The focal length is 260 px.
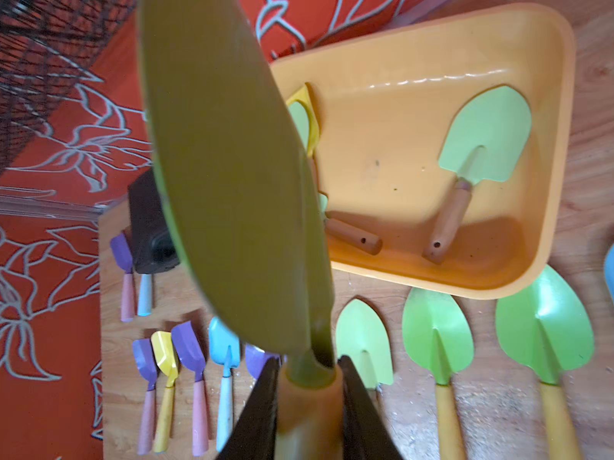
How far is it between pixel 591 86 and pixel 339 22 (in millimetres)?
296

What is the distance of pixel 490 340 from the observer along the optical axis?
27.4cm

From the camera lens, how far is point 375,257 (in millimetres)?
317

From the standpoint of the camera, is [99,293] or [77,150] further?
[99,293]

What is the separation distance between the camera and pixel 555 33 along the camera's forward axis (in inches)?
8.12

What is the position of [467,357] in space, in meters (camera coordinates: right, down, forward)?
(0.174, 0.128, 0.279)

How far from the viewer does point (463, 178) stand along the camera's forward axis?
287 millimetres

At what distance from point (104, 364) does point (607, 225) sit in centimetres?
96.7

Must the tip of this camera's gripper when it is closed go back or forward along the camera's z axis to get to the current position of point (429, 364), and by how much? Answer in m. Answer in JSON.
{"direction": "forward", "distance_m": 0.203}

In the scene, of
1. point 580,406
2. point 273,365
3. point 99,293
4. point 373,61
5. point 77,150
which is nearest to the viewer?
point 273,365

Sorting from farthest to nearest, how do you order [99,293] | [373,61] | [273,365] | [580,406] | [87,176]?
1. [99,293]
2. [87,176]
3. [373,61]
4. [580,406]
5. [273,365]

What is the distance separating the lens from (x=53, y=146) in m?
0.493

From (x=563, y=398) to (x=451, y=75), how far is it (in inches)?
12.88

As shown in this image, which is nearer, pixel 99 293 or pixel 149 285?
pixel 149 285

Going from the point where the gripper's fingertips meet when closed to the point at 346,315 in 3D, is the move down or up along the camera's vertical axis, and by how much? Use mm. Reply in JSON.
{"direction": "down", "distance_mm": 59}

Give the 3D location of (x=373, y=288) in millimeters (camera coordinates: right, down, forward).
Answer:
(88, 71, 340)

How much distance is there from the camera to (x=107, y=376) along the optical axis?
26.08 inches

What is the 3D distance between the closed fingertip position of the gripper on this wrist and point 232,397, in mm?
433

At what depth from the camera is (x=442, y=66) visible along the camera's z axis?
29.6 cm

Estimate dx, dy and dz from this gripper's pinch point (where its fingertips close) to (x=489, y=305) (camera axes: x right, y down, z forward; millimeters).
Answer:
(195, 26, 180)

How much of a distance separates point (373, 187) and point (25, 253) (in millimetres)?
849

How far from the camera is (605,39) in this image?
24.2 cm

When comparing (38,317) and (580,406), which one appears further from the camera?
(38,317)

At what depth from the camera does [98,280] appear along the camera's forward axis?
2.491 ft

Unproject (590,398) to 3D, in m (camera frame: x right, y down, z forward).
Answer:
(0.256, 0.142, 0.233)

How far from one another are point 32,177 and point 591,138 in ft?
3.090

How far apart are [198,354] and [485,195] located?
1.667 ft
